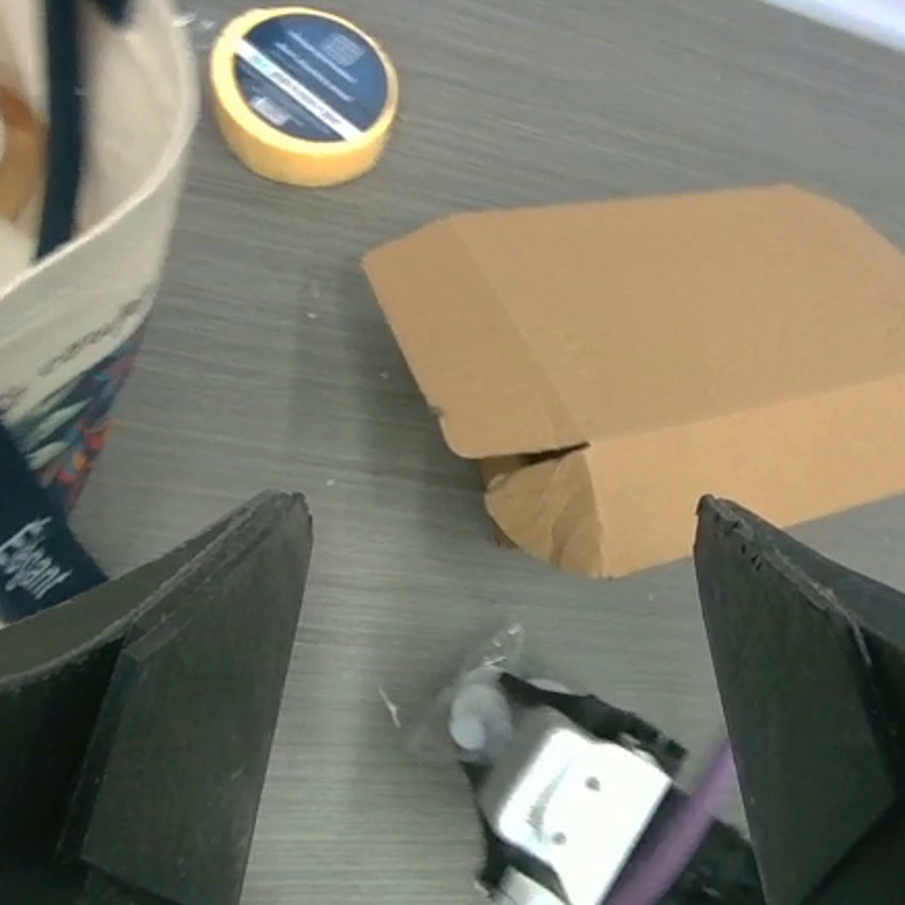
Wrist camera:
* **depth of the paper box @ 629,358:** 0.39 m
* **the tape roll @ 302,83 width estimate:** 0.11 m
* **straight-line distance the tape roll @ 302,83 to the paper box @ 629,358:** 0.26 m
